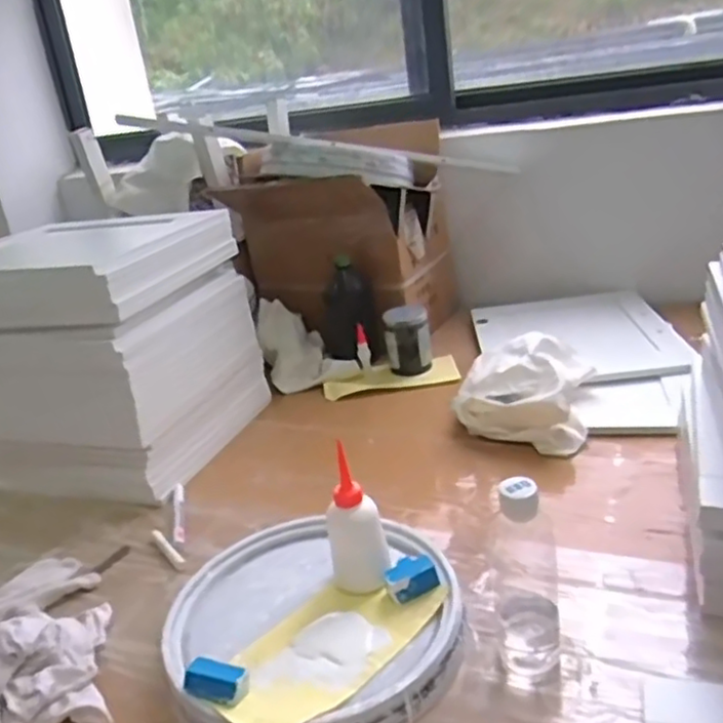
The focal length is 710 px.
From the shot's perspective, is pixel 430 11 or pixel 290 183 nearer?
pixel 290 183

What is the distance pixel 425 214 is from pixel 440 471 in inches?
21.12

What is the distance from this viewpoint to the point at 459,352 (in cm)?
133.4

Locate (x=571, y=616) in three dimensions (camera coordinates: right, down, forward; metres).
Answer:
(0.202, 0.245, 0.680)

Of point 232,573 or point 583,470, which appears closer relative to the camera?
point 232,573

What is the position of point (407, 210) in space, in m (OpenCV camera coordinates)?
(0.085, -0.278, 1.292)

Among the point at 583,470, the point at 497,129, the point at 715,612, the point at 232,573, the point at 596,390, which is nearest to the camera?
the point at 715,612

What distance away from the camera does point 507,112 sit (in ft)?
4.89

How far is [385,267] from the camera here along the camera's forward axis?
1.31 meters

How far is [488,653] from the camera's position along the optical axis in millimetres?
659

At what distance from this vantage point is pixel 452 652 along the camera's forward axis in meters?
0.66

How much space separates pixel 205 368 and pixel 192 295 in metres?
0.11

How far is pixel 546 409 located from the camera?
0.95 meters

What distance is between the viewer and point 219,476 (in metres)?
1.05

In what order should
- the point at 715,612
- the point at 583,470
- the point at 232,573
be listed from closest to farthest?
the point at 715,612
the point at 232,573
the point at 583,470

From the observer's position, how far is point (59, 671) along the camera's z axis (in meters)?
0.68

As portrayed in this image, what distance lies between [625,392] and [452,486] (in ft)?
1.05

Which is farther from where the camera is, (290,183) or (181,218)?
(290,183)

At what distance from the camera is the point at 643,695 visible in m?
0.59

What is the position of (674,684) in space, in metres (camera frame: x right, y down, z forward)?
(0.261, 0.269, 0.591)

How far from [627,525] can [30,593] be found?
0.68m

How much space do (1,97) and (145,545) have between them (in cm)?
138.0

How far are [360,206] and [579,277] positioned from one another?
0.49 meters
